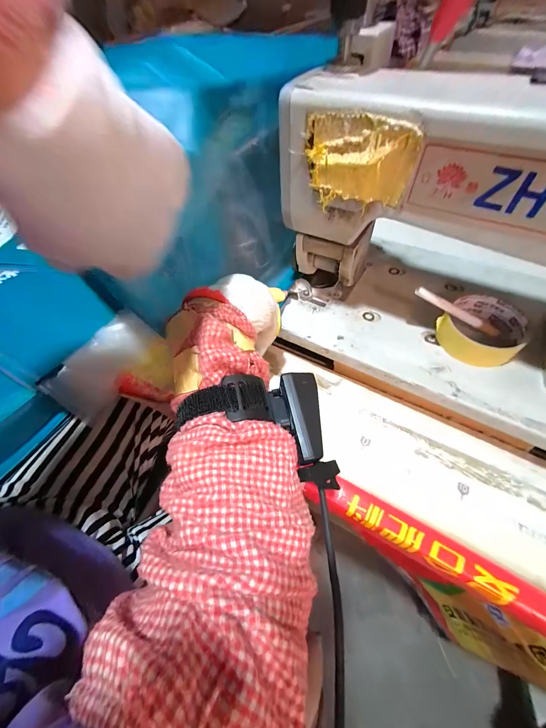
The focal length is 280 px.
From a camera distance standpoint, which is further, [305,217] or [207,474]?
[305,217]

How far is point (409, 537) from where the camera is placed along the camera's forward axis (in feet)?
0.841

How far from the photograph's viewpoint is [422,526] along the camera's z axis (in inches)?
10.26

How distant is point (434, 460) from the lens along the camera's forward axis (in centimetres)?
29.9

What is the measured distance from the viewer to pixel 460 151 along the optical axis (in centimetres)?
19.3

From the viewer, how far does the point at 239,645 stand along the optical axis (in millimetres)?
106

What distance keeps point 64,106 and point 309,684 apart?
0.575m

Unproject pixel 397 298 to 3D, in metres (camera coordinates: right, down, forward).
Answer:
(0.165, -0.087, 0.371)

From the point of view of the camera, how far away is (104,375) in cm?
36.7

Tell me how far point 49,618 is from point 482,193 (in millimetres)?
391

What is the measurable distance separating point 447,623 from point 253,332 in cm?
76.5

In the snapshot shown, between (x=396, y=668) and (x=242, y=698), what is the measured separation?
1.220 meters

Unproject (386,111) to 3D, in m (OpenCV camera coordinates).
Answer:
(0.081, -0.179, 0.199)

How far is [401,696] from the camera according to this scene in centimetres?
84.1

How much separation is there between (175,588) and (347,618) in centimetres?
92.9

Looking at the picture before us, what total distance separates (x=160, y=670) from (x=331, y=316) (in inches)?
12.71

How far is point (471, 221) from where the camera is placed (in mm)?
216

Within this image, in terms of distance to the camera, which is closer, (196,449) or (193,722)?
(193,722)

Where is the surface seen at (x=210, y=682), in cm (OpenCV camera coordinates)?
(-2.2, 11.4, 10.0)

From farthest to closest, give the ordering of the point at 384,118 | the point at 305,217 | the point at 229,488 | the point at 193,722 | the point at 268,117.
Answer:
the point at 268,117 > the point at 305,217 > the point at 384,118 > the point at 229,488 > the point at 193,722

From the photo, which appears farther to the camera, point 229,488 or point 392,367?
point 392,367

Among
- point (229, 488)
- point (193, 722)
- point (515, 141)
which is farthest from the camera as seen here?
point (515, 141)

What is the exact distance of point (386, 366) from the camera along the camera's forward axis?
30.7cm
